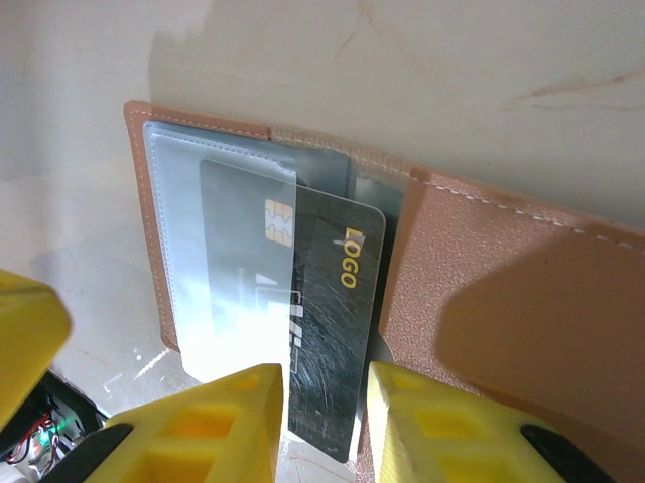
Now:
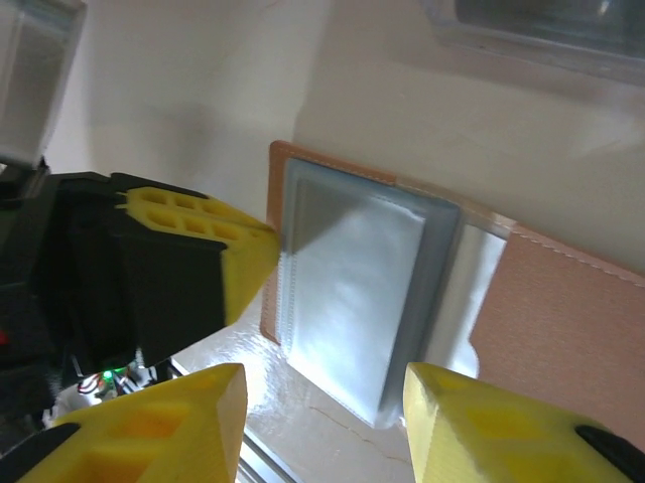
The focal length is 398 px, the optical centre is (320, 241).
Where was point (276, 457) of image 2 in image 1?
hidden
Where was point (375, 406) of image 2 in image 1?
hidden
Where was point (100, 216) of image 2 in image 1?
out of view
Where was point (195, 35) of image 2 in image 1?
out of view
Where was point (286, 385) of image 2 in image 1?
hidden
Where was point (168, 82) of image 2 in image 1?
out of view
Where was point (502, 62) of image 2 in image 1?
out of view
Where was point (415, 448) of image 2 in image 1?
on the gripper
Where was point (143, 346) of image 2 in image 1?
moved
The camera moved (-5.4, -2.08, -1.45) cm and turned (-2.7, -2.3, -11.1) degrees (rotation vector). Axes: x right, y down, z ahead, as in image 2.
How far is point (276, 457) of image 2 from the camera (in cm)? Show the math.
Match in image 1: hidden, so can't triangulate
Depth by eye: about 25.2 cm
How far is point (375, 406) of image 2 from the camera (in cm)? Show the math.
Match in image 1: hidden, so can't triangulate
Depth by eye: about 15.7 cm
